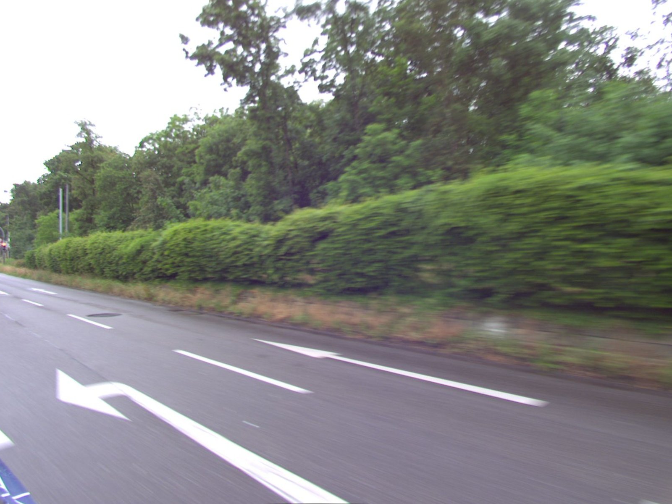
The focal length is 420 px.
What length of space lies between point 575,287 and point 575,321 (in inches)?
18.3

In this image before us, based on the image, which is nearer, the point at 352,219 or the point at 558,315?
the point at 558,315

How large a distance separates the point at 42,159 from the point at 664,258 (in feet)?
251

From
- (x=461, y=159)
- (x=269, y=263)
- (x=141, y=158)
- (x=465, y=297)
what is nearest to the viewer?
(x=465, y=297)

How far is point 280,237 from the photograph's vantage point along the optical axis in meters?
10.2

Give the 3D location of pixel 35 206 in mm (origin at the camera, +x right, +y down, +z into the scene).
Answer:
(-54770, -8111, 74018)

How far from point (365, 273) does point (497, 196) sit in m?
3.15

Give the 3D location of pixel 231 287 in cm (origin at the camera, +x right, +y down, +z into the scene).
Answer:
(-297, 99, 1176)

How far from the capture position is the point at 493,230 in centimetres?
662

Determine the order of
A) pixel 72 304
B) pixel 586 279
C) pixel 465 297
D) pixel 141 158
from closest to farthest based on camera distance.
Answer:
1. pixel 586 279
2. pixel 465 297
3. pixel 72 304
4. pixel 141 158

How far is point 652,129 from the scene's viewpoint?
10.4 meters

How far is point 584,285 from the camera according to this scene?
22.2 ft

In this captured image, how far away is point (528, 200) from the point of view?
6.07 m

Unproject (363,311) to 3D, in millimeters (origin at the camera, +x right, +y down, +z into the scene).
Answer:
(544, 1165, 8470)

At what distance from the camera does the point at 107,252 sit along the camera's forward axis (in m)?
18.2

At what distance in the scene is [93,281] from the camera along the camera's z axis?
19.1m

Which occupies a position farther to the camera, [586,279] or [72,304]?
[72,304]

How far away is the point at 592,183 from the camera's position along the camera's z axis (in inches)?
222

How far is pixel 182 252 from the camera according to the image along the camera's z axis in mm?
13278

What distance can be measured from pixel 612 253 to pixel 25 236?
85723 millimetres

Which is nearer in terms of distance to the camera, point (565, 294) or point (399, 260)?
point (565, 294)

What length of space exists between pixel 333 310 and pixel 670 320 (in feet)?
18.3

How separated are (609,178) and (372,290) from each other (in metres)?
4.52
